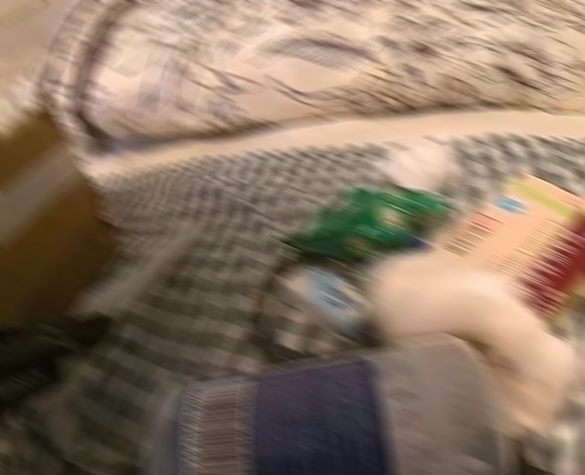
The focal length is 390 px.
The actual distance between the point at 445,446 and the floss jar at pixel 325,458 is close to three centimetres.
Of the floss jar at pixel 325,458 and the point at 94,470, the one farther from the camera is the point at 94,470.
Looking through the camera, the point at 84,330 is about eighteen centimetres away.
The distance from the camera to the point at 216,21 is forty-four centimetres.
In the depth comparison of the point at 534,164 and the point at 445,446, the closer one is the point at 445,446.
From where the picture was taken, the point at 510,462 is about seven centimetres away.
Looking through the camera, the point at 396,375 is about nine centimetres away.
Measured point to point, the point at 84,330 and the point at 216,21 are forty-two centimetres apart.
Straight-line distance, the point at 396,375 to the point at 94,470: seventeen centimetres.
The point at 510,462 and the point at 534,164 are twenty-six centimetres apart.
